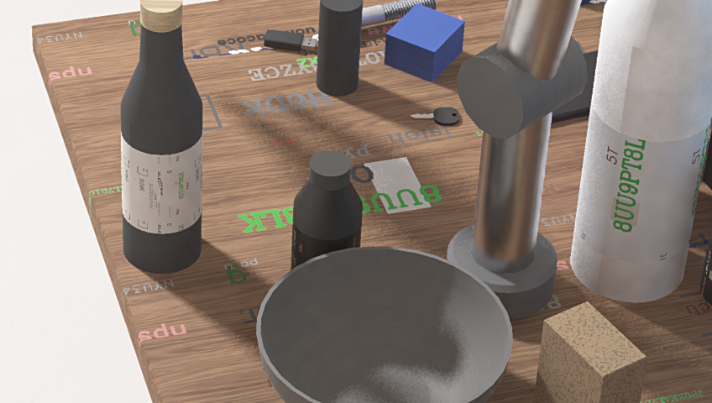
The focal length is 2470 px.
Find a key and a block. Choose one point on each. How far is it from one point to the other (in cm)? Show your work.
Key: pixel (441, 116), depth ≈ 203.1 cm
Block: pixel (424, 42), depth ≈ 206.2 cm
Gap across the image ≈ 6.4 cm
Depth gap = 206.2 - 203.1 = 3.1 cm
Straight-line distance = sqrt(gap across the image^2 + depth gap^2) = sqrt(6.4^2 + 3.1^2) = 7.1 cm
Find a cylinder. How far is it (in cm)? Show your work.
Position in the image: (338, 46)
Opposite edges: (317, 46), (359, 48)
Size in pixels = sqrt((359 - 317)^2 + (48 - 46)^2) = 42 px
Real size ≈ 3.4 cm
Depth = focal length * real size / size in pixels = 2470 * 3.4 / 42 = 200.0 cm
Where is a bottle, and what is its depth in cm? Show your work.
Position in the image: (161, 149)
Opposite edges: (121, 136), (201, 136)
Size in pixels = 201 - 121 = 80 px
Real size ≈ 5.9 cm
Depth = focal length * real size / size in pixels = 2470 * 5.9 / 80 = 182.2 cm
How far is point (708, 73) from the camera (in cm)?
174.7
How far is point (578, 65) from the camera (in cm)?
174.2
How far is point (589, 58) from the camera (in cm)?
209.5
